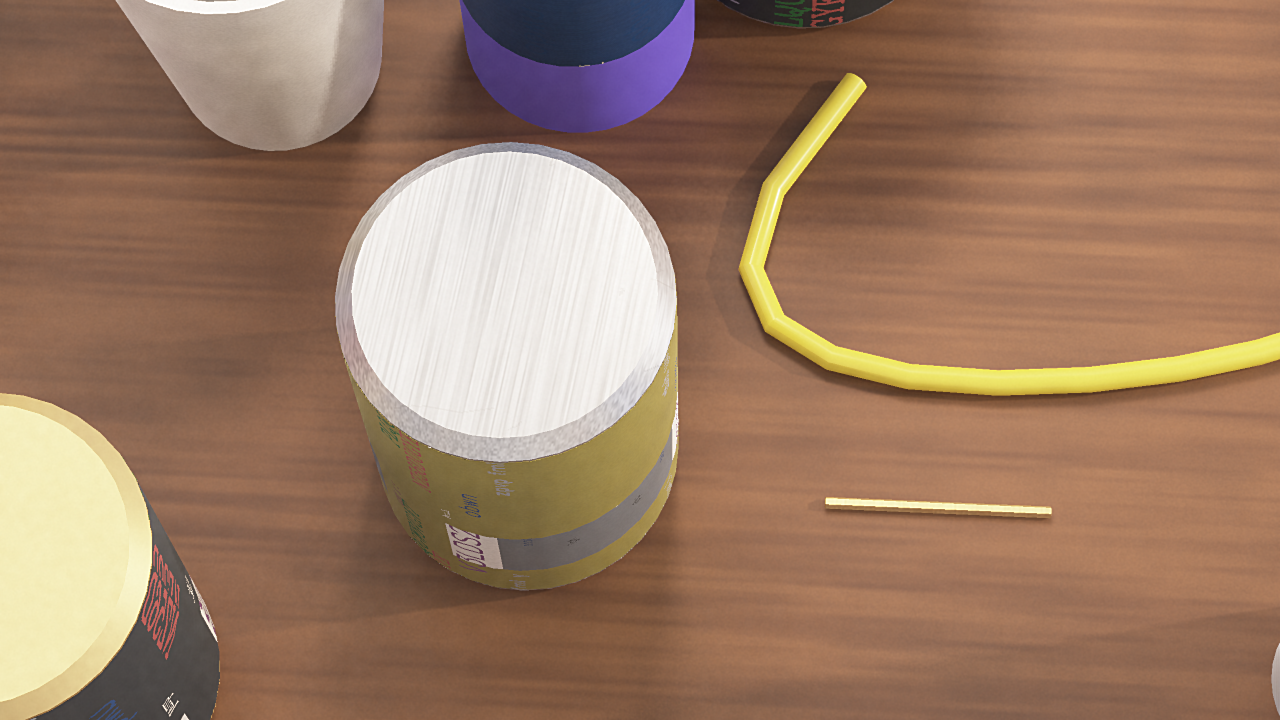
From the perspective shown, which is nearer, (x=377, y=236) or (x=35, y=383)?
(x=377, y=236)

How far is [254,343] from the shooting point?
0.785 meters

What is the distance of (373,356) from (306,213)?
0.454 feet

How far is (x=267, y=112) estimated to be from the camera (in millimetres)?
772

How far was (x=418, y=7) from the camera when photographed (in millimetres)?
816

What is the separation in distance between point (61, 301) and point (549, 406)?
18.2cm

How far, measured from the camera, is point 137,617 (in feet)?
2.140

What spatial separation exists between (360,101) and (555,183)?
135 millimetres

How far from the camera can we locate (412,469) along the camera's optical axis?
2.265ft

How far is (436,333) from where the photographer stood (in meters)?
0.668

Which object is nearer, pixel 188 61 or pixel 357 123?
pixel 188 61

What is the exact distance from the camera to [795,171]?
79.3 cm

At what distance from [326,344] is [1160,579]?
0.706ft

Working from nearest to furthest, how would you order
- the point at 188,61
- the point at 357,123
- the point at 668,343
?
the point at 668,343, the point at 188,61, the point at 357,123

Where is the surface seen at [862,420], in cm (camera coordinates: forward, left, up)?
(77.6, -5.5, -1.5)

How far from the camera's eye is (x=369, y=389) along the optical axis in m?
0.667

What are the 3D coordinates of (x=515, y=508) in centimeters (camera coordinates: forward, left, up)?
(69.4, 2.8, -3.3)

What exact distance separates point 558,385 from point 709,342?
12.5 centimetres

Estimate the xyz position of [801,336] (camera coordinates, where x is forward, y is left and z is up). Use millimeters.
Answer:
(777, -40, 6)

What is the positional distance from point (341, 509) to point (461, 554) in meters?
0.045

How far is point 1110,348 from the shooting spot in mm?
781

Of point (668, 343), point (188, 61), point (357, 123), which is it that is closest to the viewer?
point (668, 343)
